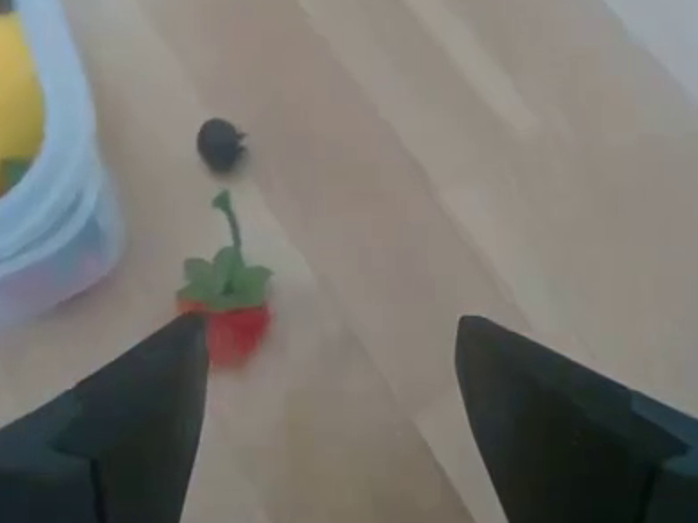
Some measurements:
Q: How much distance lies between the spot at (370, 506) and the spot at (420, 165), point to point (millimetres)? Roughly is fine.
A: 106
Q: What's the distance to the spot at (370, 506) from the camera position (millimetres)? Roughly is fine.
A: 160
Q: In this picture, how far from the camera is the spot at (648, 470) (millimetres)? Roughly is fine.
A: 65
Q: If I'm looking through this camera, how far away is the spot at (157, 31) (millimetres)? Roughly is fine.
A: 207
